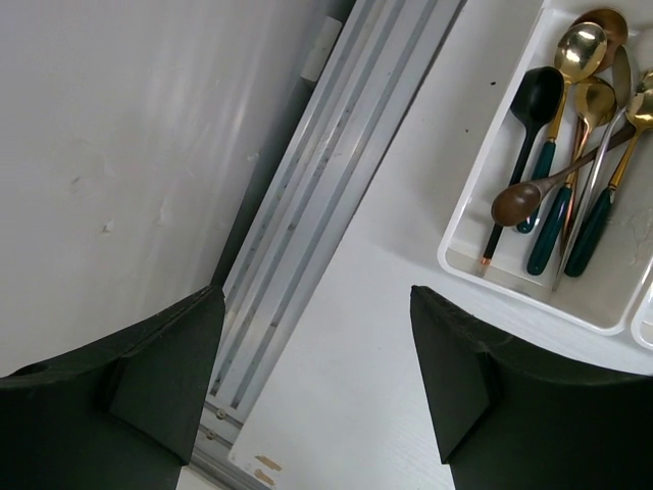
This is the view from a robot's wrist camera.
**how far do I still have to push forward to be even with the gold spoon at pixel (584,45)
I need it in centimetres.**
26.2

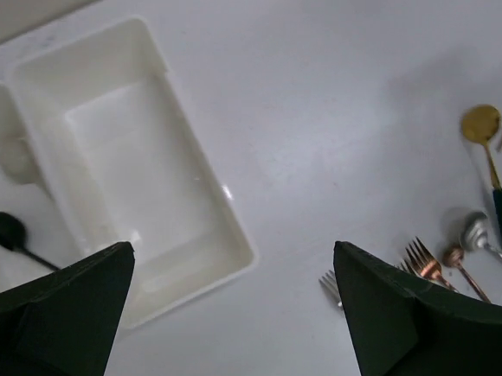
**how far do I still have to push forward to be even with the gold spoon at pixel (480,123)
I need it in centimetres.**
26.1

